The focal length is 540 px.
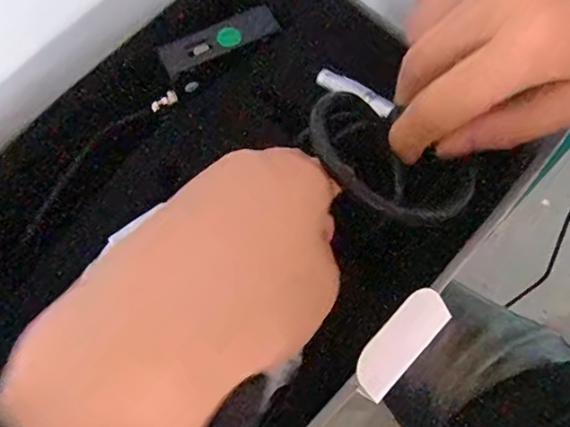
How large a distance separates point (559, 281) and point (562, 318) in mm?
73

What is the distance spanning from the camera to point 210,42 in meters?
0.29

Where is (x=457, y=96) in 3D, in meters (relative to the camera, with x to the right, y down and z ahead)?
(0.061, -0.041, 0.192)

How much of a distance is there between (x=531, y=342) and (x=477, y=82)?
0.43 meters

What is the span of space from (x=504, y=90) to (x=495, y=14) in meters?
0.03

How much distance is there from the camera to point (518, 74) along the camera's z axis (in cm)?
18.3

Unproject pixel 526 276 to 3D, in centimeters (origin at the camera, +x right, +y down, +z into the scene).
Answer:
(49.1, 12.9, 109.9)

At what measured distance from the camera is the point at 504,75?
0.603ft

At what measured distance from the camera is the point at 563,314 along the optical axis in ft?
3.46

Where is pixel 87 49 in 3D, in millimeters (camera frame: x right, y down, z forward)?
(-105, -87, 284)

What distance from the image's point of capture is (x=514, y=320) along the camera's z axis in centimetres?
56.0

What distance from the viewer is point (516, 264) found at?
1.11 meters

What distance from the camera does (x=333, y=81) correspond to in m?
0.26

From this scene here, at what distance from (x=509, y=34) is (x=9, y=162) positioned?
250mm

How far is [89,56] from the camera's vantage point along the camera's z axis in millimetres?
285

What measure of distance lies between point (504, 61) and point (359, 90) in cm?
7.8

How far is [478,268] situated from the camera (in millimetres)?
1099
